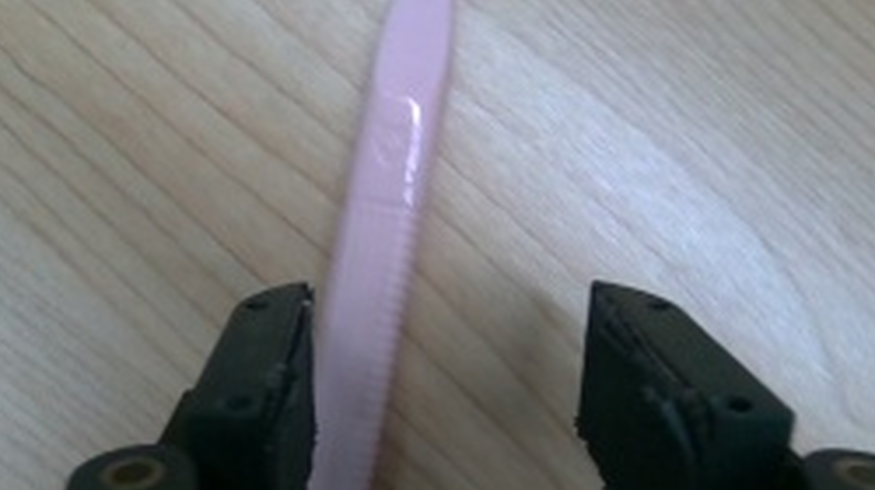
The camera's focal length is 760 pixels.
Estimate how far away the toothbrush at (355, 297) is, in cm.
12.8
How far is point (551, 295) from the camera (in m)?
0.125
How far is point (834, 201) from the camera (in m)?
0.121
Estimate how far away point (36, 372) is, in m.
0.133
